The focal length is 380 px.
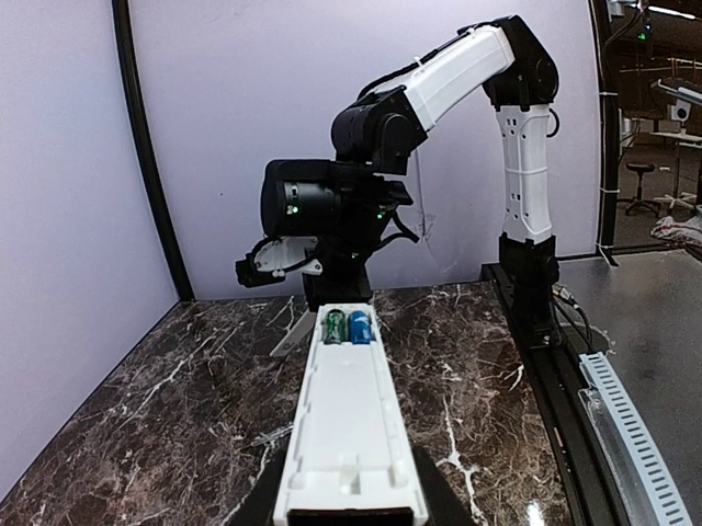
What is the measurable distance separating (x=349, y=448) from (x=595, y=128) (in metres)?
0.812

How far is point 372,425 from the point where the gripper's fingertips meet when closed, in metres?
0.013

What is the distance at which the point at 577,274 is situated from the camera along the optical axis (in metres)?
0.663

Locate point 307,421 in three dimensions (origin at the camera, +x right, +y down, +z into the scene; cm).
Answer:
(-0.9, 4.1, 9.3)

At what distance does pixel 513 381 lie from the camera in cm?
44.9

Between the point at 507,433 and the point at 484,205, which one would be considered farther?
the point at 484,205

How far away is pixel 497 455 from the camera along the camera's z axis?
35.0 centimetres

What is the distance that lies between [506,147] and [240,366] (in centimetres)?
52.3

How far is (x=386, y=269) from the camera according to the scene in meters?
0.825

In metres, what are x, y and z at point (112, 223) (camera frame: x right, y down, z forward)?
(-0.483, -0.087, 0.689)

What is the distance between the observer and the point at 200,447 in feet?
1.391

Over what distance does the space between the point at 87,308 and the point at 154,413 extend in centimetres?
26.7

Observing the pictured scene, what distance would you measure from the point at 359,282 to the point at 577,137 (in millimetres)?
582

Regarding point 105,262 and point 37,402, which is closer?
point 37,402

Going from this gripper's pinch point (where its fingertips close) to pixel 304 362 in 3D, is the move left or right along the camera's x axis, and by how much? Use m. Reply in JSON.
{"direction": "left", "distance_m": 0.061}

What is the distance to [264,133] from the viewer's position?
742 mm

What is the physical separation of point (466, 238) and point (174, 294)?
71.4cm

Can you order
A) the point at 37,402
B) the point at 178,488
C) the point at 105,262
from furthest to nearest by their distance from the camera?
the point at 105,262 > the point at 37,402 > the point at 178,488

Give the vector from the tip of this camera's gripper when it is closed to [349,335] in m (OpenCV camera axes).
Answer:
(0.001, -0.023, 0.070)

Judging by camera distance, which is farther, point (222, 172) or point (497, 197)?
point (222, 172)

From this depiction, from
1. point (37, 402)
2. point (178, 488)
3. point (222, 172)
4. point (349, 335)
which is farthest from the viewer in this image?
point (222, 172)

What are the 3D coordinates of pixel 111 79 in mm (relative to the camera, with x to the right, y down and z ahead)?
(-519, -416, 666)

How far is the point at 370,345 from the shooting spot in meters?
0.145

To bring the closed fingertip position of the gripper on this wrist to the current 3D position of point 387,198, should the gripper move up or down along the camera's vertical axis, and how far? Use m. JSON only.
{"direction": "up", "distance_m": 0.116}

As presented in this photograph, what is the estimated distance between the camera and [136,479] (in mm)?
373

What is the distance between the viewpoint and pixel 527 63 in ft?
1.221

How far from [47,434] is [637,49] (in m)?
1.287
